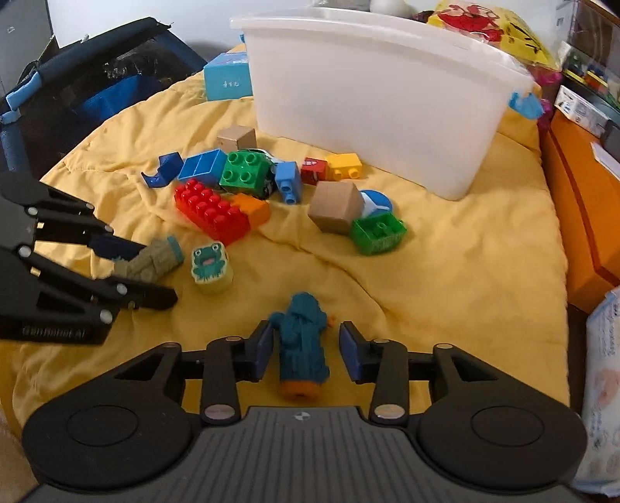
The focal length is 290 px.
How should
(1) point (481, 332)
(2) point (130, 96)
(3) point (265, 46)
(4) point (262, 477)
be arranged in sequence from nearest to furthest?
(4) point (262, 477) < (1) point (481, 332) < (3) point (265, 46) < (2) point (130, 96)

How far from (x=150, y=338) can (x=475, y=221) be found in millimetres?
259

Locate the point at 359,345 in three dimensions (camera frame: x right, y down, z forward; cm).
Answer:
(2.0, 3.2, 10.5)

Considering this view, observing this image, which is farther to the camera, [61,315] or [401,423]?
[61,315]

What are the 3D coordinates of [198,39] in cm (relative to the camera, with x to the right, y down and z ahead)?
(-40.1, -81.9, 77.4)

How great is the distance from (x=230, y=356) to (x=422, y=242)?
16.6cm

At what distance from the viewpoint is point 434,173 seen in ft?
0.747

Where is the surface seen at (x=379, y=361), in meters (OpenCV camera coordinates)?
(0.026, 0.036, 0.097)

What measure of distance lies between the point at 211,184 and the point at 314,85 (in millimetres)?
126

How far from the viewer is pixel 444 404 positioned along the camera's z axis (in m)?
0.056

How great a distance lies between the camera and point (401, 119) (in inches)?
8.13

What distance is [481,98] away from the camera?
15.4 cm

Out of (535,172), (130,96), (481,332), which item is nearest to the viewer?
(481,332)

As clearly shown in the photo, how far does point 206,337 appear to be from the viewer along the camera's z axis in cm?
15.9

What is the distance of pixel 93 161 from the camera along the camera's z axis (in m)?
0.268

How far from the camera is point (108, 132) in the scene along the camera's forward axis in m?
0.314

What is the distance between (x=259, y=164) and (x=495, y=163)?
267 mm

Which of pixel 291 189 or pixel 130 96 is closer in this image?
pixel 291 189

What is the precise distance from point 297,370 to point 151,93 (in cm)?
81.1

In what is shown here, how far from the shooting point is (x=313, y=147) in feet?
0.915

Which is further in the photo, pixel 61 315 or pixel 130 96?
pixel 130 96

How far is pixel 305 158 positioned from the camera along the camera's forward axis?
267mm

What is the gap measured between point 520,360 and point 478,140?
0.536 ft
